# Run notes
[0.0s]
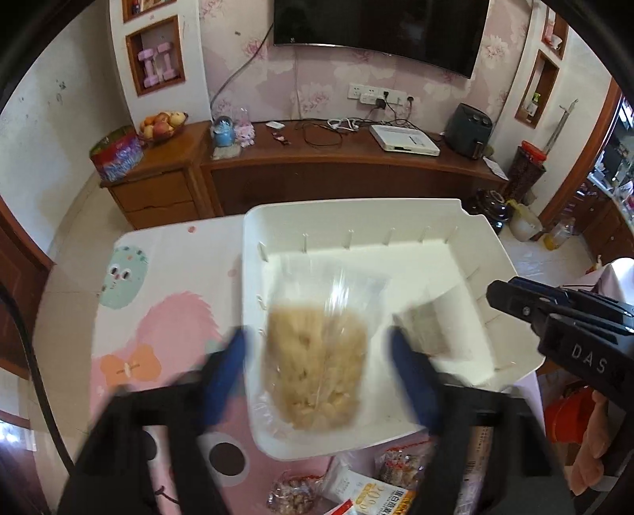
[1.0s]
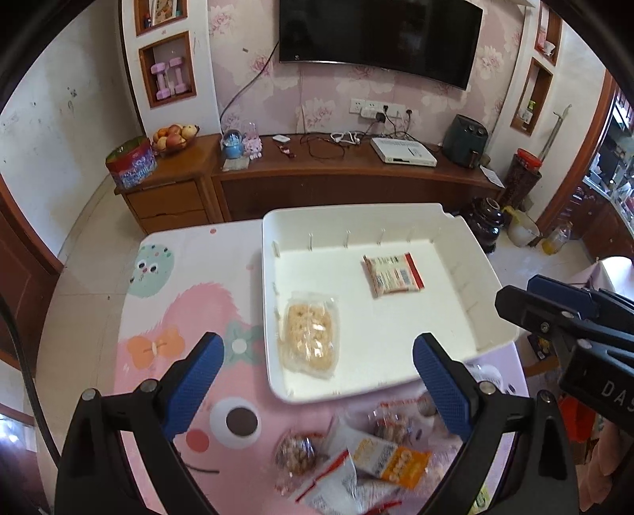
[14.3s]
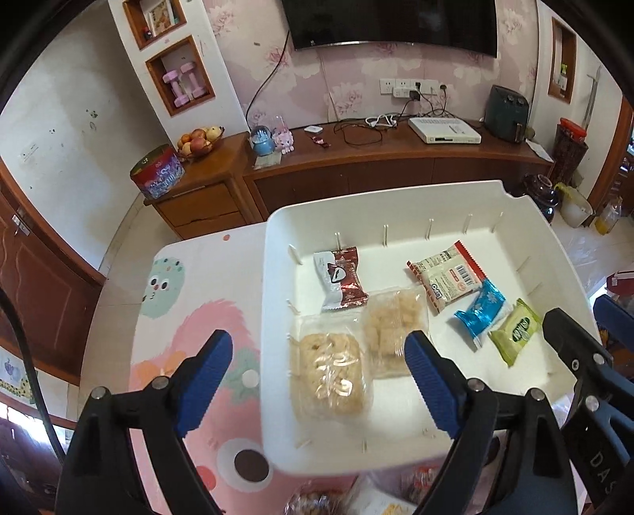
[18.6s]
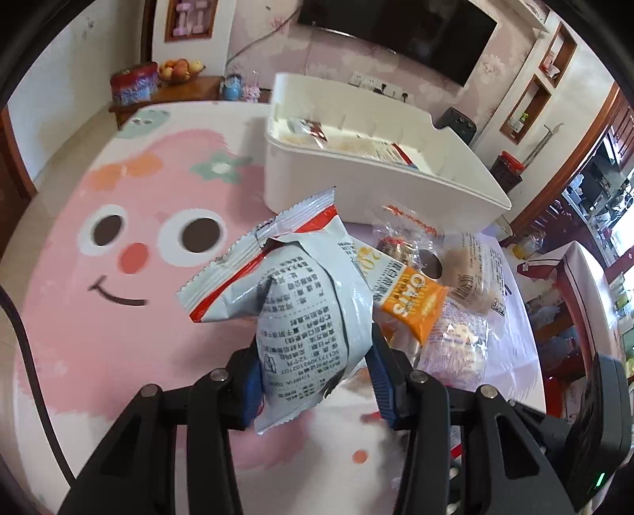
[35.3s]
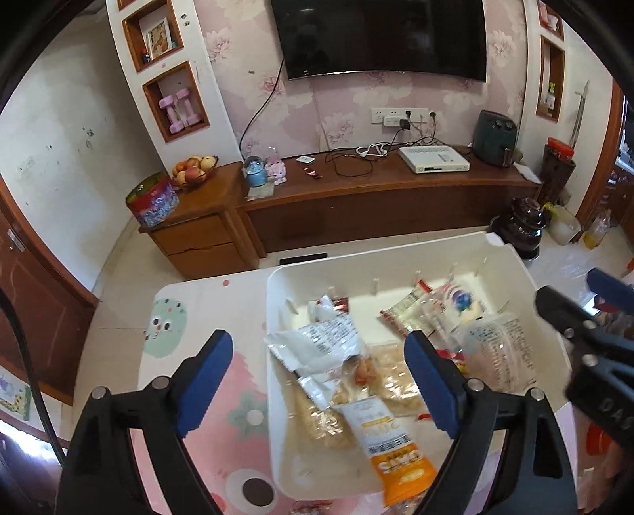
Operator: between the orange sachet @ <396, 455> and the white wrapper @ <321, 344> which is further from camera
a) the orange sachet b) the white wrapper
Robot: b) the white wrapper
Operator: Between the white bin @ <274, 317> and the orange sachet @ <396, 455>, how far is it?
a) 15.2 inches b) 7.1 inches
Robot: b) 7.1 inches
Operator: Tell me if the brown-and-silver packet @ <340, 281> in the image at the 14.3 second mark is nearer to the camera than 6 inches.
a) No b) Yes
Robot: a) No
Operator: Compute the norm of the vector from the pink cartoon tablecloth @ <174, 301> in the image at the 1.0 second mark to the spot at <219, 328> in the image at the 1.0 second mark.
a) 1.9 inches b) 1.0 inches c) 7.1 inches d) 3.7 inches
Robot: d) 3.7 inches
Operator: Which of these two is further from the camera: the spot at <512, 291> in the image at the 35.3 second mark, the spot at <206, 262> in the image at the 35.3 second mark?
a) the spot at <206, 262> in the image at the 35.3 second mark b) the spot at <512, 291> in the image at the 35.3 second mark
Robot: a) the spot at <206, 262> in the image at the 35.3 second mark
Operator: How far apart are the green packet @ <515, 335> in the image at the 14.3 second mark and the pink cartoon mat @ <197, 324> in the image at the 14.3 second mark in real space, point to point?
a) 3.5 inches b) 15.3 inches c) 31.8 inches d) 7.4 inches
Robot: b) 15.3 inches
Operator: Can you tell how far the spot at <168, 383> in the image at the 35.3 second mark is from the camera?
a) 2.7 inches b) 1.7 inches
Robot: a) 2.7 inches
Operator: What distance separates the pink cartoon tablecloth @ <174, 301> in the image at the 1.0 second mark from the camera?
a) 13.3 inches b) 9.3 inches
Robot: a) 13.3 inches
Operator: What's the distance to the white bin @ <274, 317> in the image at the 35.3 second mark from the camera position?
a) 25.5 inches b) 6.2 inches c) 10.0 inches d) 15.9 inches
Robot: c) 10.0 inches
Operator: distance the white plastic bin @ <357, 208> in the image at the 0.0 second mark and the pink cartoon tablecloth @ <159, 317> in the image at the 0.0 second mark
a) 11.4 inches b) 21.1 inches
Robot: a) 11.4 inches
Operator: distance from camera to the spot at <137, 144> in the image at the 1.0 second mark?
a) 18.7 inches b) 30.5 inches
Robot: b) 30.5 inches
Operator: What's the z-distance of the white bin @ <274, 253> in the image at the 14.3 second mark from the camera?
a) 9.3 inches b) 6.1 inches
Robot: a) 9.3 inches
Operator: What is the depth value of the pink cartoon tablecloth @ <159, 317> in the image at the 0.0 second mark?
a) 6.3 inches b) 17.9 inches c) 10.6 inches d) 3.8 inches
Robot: c) 10.6 inches
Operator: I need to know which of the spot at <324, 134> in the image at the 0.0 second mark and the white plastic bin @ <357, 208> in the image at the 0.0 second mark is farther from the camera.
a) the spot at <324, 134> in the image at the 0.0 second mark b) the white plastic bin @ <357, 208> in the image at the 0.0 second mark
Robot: a) the spot at <324, 134> in the image at the 0.0 second mark
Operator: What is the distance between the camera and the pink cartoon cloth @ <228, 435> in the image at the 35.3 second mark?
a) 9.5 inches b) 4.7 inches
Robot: a) 9.5 inches
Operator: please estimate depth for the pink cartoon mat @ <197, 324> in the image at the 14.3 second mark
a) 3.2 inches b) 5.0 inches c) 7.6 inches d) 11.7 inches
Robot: d) 11.7 inches
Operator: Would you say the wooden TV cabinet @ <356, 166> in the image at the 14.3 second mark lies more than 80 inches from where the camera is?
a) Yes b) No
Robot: b) No
